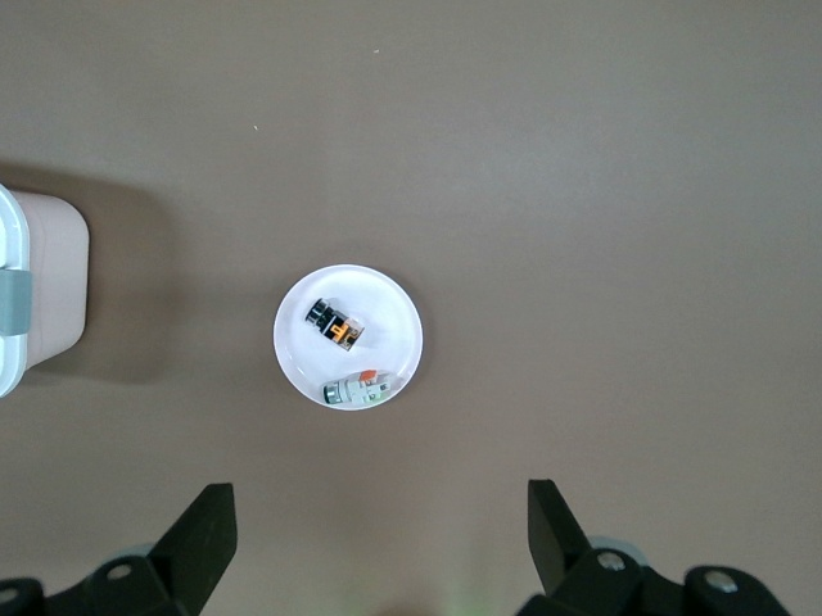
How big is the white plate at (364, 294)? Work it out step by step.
Real size ≈ 18.2 cm
Edge pixels: (274, 337), (421, 337)
Apparent size = 421 − 274 = 147 px
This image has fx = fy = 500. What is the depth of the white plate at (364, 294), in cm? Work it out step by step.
Depth = focal length × real size ÷ apparent size = 500 × 18.2 ÷ 147 = 61.9 cm
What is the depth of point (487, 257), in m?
0.608
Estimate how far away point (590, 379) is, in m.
0.632
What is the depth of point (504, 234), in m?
0.603
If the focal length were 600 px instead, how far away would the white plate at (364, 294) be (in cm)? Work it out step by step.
Depth = focal length × real size ÷ apparent size = 600 × 18.2 ÷ 147 = 74.3 cm
